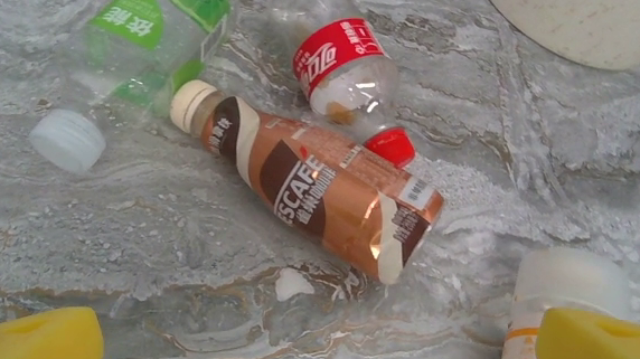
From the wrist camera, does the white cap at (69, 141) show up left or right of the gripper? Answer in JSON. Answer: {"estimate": "left"}
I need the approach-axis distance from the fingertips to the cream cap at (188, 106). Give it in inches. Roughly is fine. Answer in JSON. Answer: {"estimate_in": 7}
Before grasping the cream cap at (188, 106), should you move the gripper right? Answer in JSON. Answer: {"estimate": false}
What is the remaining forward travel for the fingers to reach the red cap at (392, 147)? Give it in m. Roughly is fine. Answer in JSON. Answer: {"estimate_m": 0.17}
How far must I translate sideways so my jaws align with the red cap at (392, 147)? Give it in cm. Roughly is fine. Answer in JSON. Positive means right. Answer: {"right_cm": 4}
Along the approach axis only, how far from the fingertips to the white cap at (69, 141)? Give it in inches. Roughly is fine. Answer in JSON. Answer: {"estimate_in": 5}
